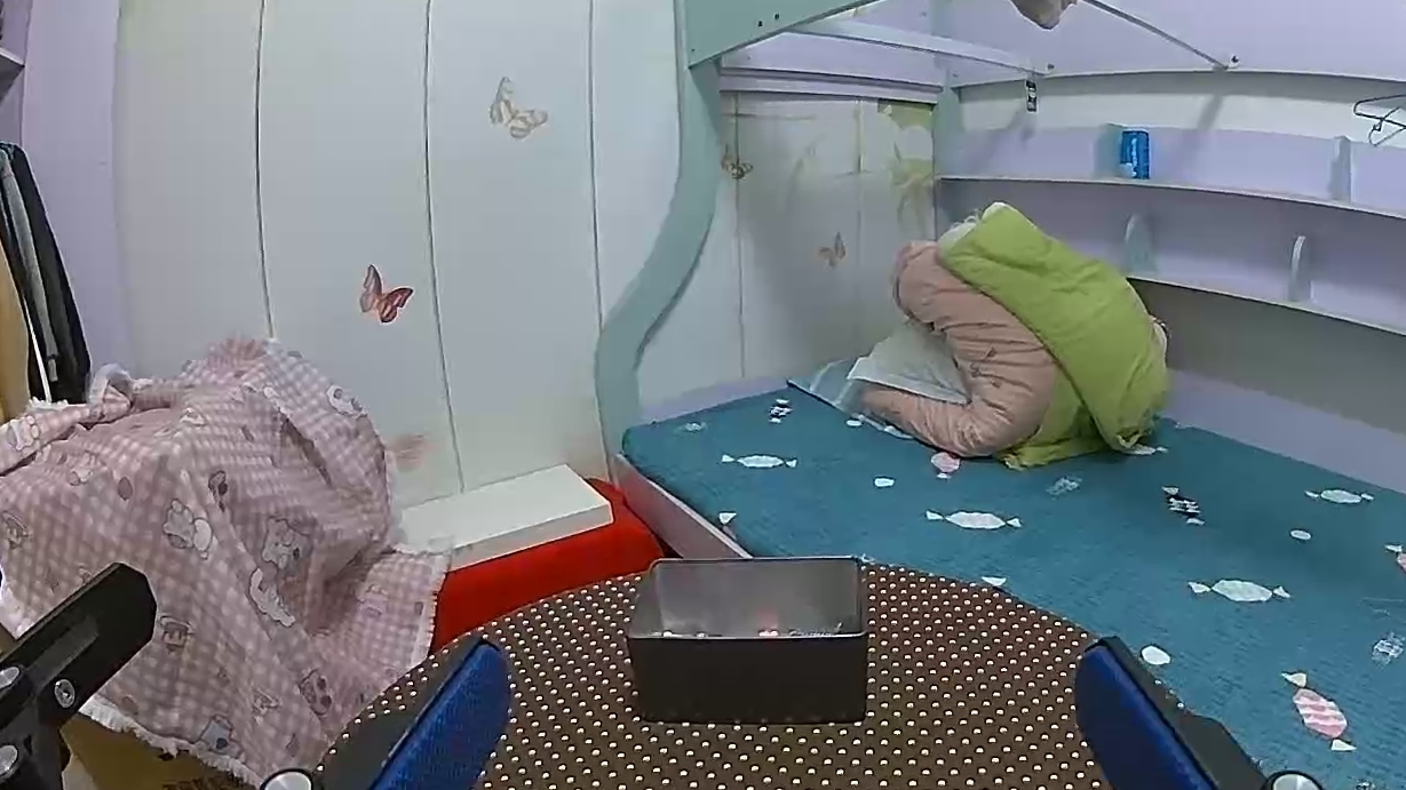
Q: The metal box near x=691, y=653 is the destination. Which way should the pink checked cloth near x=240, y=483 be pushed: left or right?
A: right
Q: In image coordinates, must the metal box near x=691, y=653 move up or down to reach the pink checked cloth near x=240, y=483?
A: up
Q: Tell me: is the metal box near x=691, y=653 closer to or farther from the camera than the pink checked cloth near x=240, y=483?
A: closer
